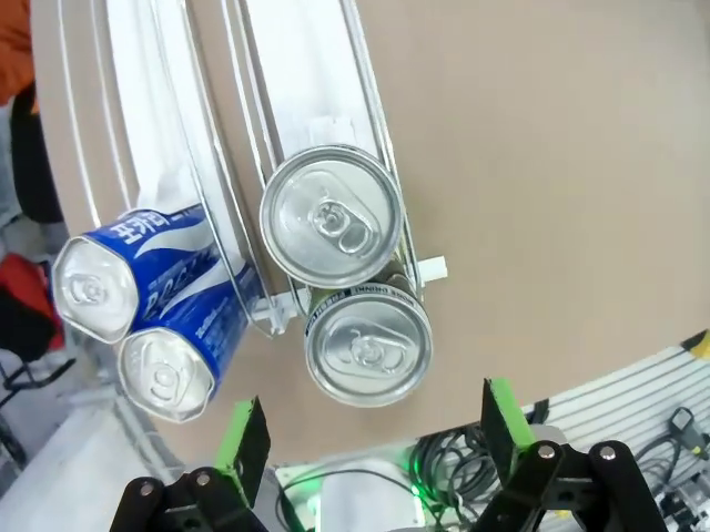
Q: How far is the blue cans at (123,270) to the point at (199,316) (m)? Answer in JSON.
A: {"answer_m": 0.045}
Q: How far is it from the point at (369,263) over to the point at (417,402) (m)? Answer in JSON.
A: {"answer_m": 0.232}
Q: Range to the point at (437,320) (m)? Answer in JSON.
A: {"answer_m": 0.325}
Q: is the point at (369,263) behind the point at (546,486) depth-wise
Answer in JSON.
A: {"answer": true}
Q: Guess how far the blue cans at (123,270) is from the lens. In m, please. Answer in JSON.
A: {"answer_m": 0.156}
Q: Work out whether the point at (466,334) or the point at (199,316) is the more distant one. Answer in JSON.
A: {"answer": "point at (466,334)"}
